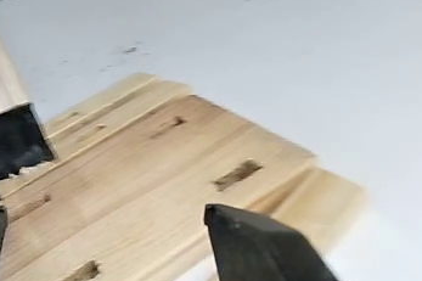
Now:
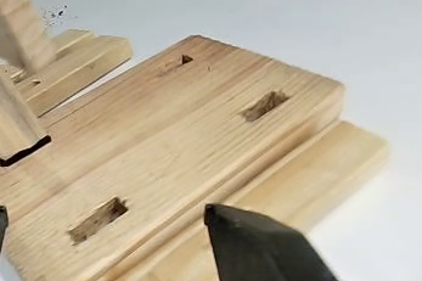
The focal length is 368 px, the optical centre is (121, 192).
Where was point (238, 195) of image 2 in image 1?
hidden
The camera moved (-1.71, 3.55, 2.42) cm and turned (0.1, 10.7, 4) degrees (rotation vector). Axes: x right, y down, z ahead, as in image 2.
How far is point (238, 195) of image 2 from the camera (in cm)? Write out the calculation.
Match in image 1: hidden, so can't triangulate
Estimated depth ≈ 19.1 cm
